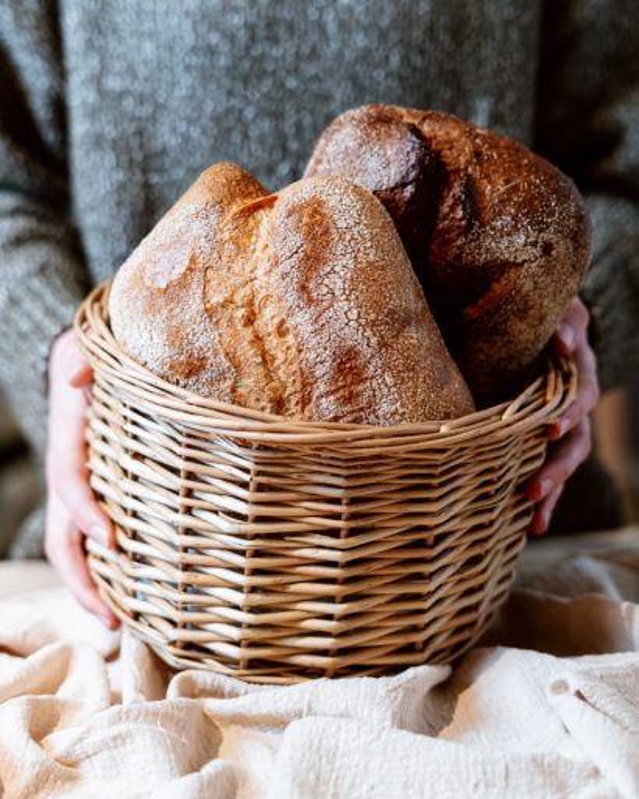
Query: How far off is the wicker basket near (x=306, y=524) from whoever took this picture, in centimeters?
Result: 65.4 centimeters.
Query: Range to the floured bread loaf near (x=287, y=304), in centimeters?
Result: 67.9 centimeters.
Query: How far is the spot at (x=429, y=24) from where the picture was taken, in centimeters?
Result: 94.6 centimeters.
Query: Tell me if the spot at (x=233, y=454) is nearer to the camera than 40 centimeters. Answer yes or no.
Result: No.
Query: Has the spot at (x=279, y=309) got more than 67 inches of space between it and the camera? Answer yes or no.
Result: No.
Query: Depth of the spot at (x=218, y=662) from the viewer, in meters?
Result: 0.709 meters.
